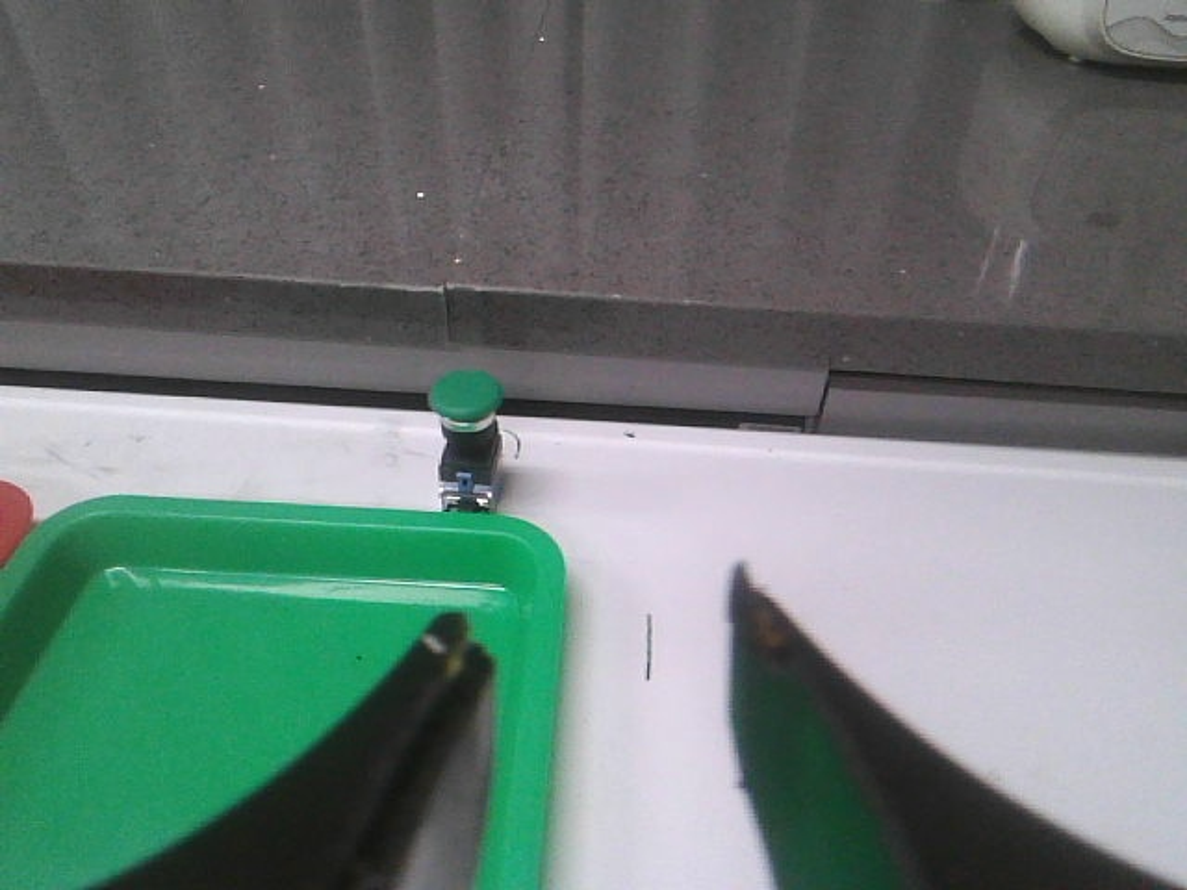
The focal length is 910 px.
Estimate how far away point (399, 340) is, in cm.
53.4
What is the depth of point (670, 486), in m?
0.53
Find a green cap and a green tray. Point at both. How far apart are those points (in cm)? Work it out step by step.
Green cap: pixel (464, 397), depth ≈ 46.8 cm
Green tray: pixel (188, 640), depth ≈ 43.5 cm
Difference in the image plane ≈ 17.1 cm
Depth difference = 46.8 - 43.5 = 3.3 cm
Total distance = √(difference in the image plane² + depth difference²) = √(17.1² + 3.3²) = 17.4 cm
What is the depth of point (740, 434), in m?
0.56
